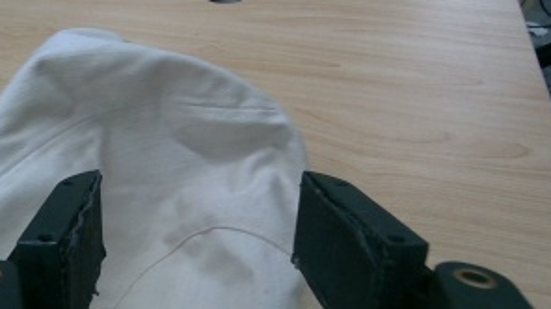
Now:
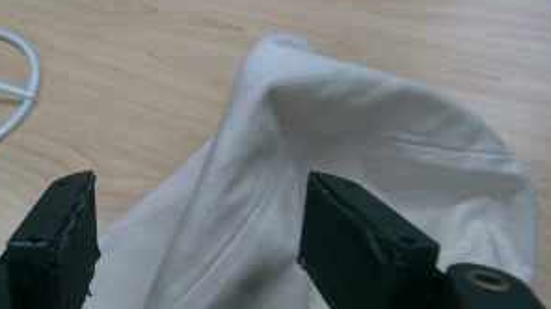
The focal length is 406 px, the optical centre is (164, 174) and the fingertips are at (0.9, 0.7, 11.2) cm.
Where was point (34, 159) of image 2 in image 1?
out of view
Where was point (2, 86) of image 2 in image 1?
out of view
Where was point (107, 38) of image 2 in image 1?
[12, 57]
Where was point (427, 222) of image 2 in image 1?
[229, 172]
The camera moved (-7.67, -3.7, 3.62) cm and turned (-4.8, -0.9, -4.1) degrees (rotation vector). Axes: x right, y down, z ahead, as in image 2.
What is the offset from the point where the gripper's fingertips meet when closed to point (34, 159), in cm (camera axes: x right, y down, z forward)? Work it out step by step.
Same point in image 1: out of view, so can't triangulate
Depth ~ 25.2 cm
Right of the camera = (x - centre x) * depth / focal length = (34 - 164) * 25.2 / 406 = -8.1 cm
Down from the camera = (y - centre y) * depth / focal length = (159 - 174) * 25.2 / 406 = -0.9 cm
From the fingertips = (right, down, depth) - fingertips = (-8.1, -0.9, 25.2) - (0.9, 0.7, 11.2) = (-9.0, -1.6, 14.0) cm
Would closing now pinch that exact spot? no
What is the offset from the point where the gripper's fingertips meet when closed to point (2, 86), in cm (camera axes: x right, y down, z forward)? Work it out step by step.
Same point in image 1: out of view, so can't triangulate
Depth ~ 27.5 cm
Right of the camera = (x - centre x) * depth / focal length = (2 - 164) * 27.5 / 406 = -11.0 cm
Down from the camera = (y - centre y) * depth / focal length = (86 - 174) * 27.5 / 406 = -6.0 cm
From the fingertips = (right, down, depth) - fingertips = (-11.0, -6.0, 27.5) - (0.9, 0.7, 11.2) = (-11.9, -6.7, 16.3) cm
Would closing now pinch that exact spot? no
